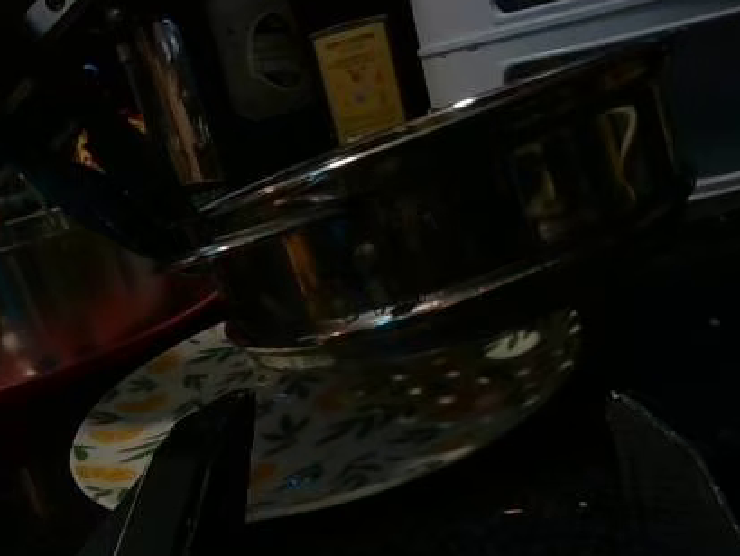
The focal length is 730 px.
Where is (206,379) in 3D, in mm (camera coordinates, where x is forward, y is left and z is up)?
(302, 67, -42)

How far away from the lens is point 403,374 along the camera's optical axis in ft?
0.841

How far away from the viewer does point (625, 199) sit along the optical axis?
0.179 m

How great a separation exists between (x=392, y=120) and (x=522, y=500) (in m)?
0.505

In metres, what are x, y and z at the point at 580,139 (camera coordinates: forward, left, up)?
(0.173, -0.049, 0.032)

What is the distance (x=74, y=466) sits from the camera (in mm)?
245

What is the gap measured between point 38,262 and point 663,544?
293mm

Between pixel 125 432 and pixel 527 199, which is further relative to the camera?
pixel 125 432

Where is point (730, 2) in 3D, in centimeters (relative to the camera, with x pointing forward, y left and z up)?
(33.5, -16.2, 12.4)

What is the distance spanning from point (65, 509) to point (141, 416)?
0.051m

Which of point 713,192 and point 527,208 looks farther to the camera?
point 713,192

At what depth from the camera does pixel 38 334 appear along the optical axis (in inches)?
12.76

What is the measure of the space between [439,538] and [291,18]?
551 mm

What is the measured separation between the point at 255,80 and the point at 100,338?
34.2cm

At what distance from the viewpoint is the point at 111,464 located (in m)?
0.243

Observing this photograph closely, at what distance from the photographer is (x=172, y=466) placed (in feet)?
0.277

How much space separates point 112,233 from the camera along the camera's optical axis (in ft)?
0.906

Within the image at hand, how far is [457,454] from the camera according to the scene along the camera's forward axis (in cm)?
18.7

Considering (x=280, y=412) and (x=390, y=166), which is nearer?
(x=390, y=166)

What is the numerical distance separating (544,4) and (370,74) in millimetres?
275

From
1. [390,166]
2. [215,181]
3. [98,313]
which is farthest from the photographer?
[215,181]

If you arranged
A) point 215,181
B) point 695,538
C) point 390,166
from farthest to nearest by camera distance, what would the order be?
1. point 215,181
2. point 390,166
3. point 695,538

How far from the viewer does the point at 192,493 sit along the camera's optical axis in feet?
0.262
